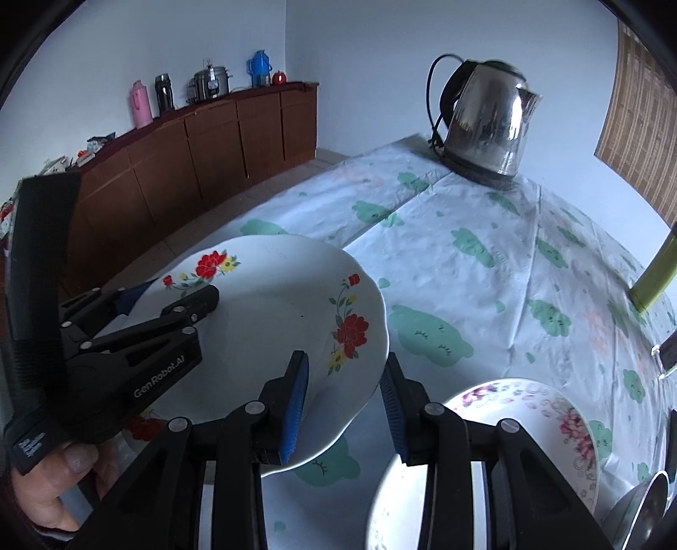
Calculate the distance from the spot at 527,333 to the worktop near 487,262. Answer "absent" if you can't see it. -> Roughly 9.4 cm.
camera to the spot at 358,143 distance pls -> Roughly 192.6 cm.
